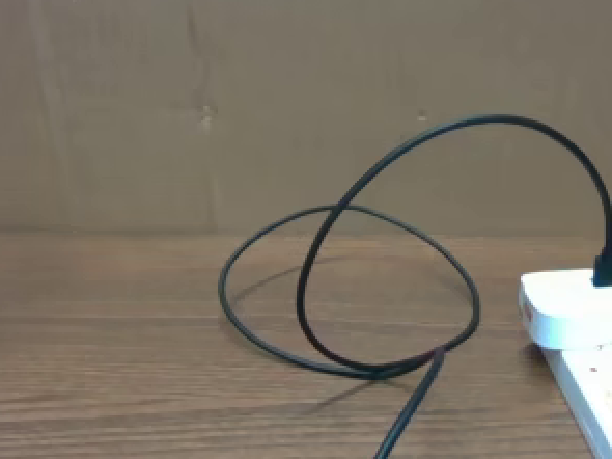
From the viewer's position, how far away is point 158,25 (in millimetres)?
592

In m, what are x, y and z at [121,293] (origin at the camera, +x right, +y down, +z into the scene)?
(-0.148, 0.053, 0.552)

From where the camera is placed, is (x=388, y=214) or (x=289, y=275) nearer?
(x=289, y=275)

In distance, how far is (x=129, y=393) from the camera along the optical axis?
42.5cm

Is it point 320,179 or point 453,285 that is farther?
point 320,179

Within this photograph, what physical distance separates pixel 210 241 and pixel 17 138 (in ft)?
0.680

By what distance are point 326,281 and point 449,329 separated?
0.390 ft

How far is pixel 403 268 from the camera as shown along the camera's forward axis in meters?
0.565

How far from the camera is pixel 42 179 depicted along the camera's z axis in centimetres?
66.8

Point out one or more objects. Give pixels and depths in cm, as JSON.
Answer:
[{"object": "cardboard wall", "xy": [308, 34], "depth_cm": 57.7}]

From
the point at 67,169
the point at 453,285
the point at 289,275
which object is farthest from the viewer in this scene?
the point at 67,169

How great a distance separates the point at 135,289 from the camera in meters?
0.558

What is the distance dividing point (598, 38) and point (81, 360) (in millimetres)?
468

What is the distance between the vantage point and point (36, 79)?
0.628m

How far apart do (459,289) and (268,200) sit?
207 millimetres

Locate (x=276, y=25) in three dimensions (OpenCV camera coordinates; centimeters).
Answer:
(-2.3, -17.0, 57.7)

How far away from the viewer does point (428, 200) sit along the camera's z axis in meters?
0.619

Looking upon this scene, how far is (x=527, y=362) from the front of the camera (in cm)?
43.0
